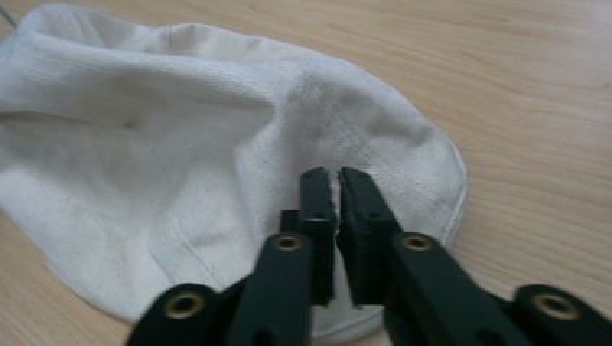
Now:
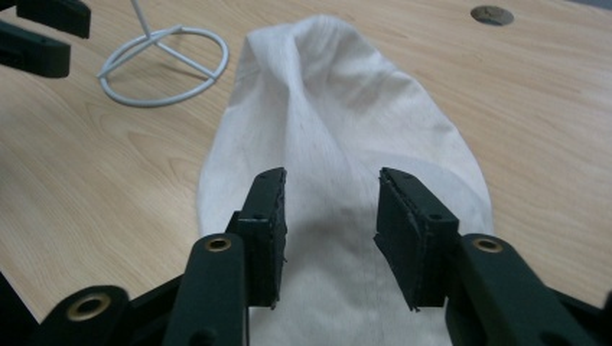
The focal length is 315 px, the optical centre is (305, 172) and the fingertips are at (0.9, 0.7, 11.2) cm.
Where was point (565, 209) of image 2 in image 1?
[494, 148]
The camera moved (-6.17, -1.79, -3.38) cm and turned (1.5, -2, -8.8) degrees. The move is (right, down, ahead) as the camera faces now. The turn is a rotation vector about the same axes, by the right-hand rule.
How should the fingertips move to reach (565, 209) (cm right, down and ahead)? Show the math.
In image 1: (494, 148)
Lens distortion: small
Corrected for the turn = (494, 148) rotated by (-1.5, 2, 8.8) degrees = (510, 186)
Shift in x = 510 - 565 = -55 px
Pixels from centre = 510 - 305 = 205 px
Depth = (focal length · move right - pixels from centre · move ahead) / shift = (315 · (-6.17) - 205 · (-3.38)) / (-55) = (-1943.55 - (-692.9)) / (-55) = -1250.65 / (-55) = 22.7 cm
Right of the camera ≈ 18.9 cm
Down from the camera ≈ 2.7 cm
From the fingertips = (right, down, depth) - fingertips = (18.9, 2.7, 22.7) - (0.9, 0.7, 11.2) = (18.0, 2.0, 11.5) cm
Would closing now pinch that exact spot? no
